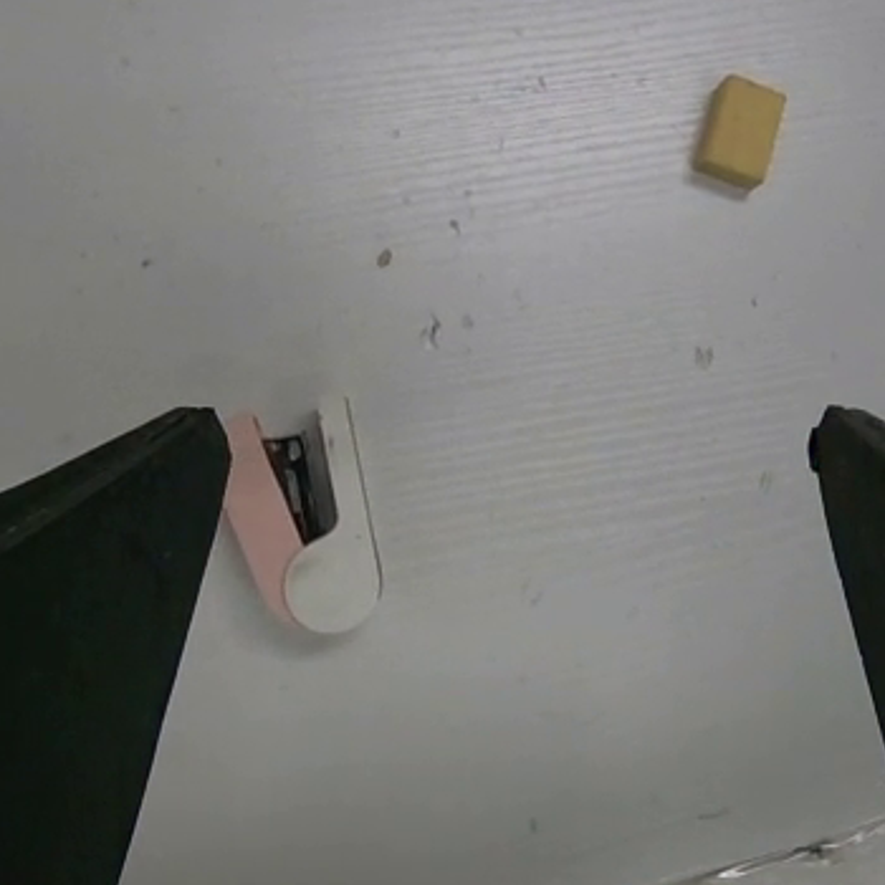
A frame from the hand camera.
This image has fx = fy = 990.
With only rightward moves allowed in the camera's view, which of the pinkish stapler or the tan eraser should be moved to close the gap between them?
the pinkish stapler
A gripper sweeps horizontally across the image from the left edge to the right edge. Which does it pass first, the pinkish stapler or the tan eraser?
the pinkish stapler
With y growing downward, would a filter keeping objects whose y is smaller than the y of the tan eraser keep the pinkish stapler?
no
